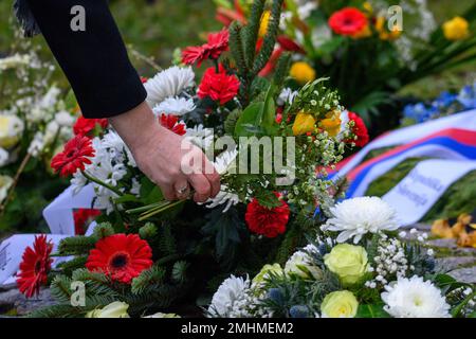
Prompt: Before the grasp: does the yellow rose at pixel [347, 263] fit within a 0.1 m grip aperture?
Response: yes

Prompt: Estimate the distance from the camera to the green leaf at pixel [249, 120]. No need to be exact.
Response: 1.5 m

